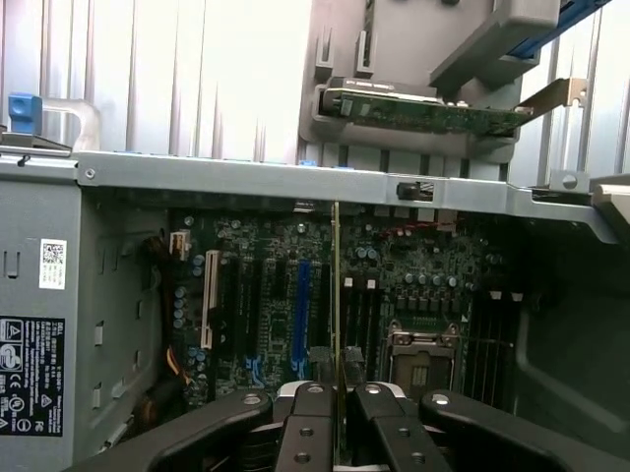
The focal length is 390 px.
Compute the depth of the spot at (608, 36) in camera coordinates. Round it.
~38 centimeters

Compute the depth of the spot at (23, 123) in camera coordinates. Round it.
~20 centimeters

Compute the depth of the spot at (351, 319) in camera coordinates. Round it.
~36 centimeters

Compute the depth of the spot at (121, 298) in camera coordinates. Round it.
~26 centimeters

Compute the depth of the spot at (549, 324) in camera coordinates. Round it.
~33 centimeters

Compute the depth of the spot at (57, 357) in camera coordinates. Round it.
~20 centimeters

